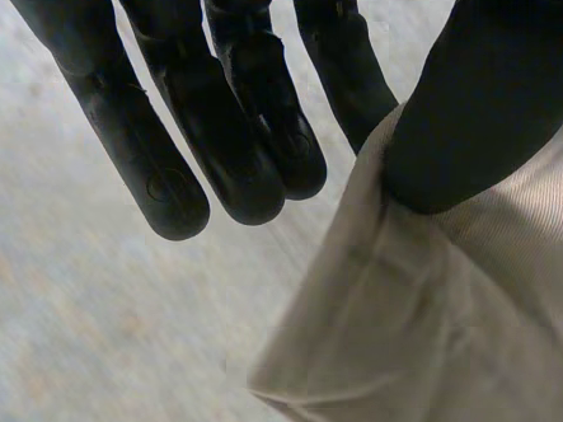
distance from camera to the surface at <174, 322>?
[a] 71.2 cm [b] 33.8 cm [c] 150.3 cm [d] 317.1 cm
[a] 71.2 cm

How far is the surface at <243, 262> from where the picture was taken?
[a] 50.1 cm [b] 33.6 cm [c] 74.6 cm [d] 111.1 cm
[c] 74.6 cm

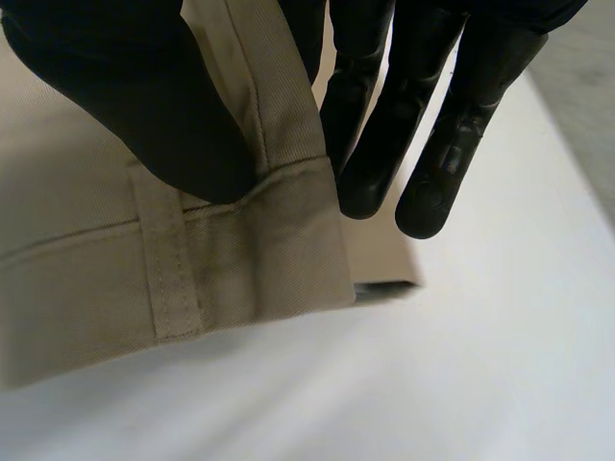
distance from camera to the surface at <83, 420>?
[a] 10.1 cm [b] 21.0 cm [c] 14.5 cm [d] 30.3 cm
[d] 30.3 cm

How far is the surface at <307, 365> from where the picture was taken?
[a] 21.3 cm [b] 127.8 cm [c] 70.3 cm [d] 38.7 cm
[d] 38.7 cm

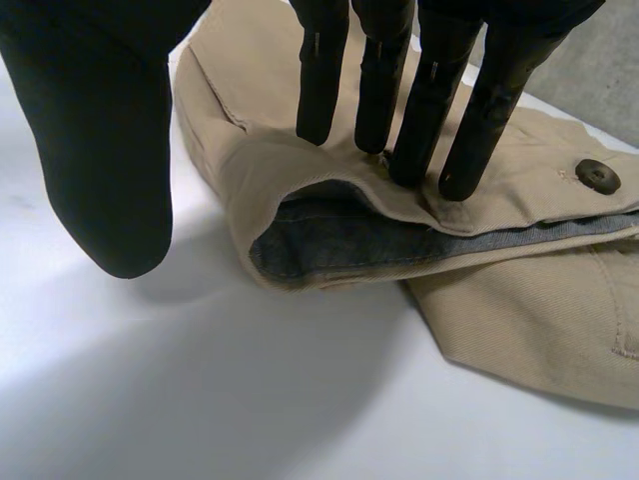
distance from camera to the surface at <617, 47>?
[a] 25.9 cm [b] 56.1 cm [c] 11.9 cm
[b] 56.1 cm

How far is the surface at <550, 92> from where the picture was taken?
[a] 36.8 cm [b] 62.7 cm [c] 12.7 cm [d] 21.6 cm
[b] 62.7 cm

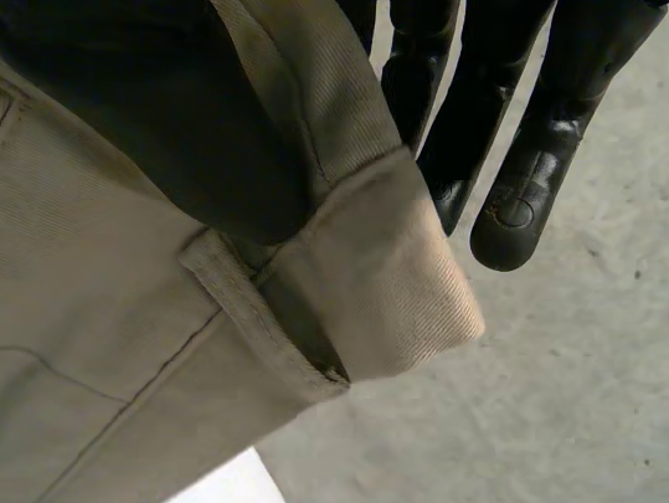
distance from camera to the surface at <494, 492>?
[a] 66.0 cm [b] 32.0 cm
[a] 66.0 cm

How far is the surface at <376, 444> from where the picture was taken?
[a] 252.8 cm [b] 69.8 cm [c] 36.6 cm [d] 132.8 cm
[b] 69.8 cm

